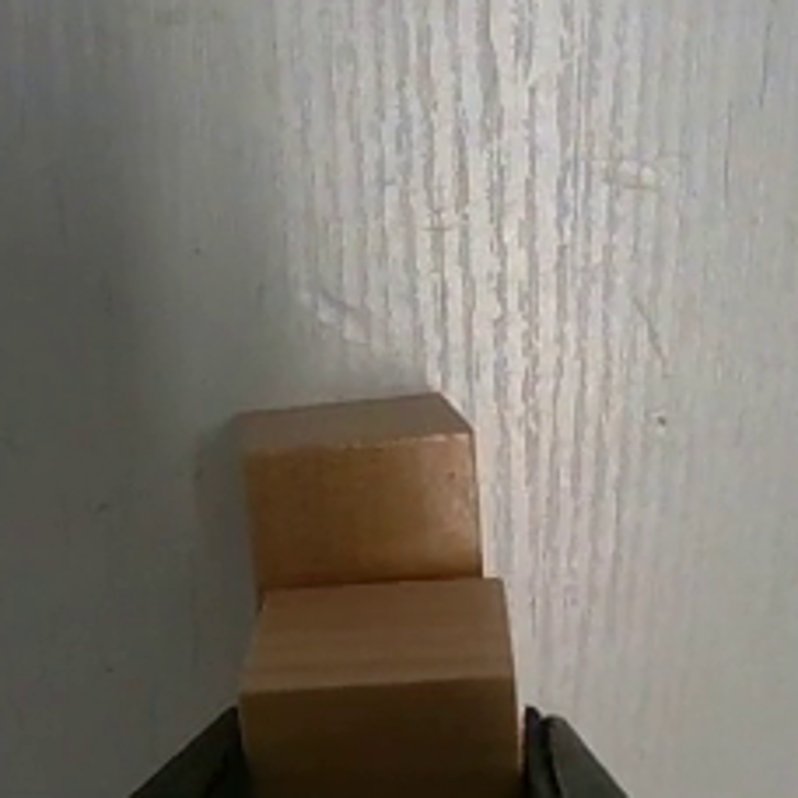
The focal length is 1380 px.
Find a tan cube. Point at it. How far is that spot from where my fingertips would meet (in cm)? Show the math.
Where the fingertips would meet: at (397, 741), depth ≈ 14.9 cm
Tan cube: at (379, 687), depth ≈ 12.3 cm
Ahead = object depth − fingertip depth = 12.3 − 14.9 = -2.6 cm
Right of the fingertips ≈ 0.0 cm
Down from the fingertips ≈ -0.8 cm
Distance = √(ahead² + right² + down²) = √((-2.6)² + 0.0² + (-0.8)²) = 2.7 cm
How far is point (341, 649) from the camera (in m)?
0.129
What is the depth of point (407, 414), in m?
0.154
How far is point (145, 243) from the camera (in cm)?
15.7
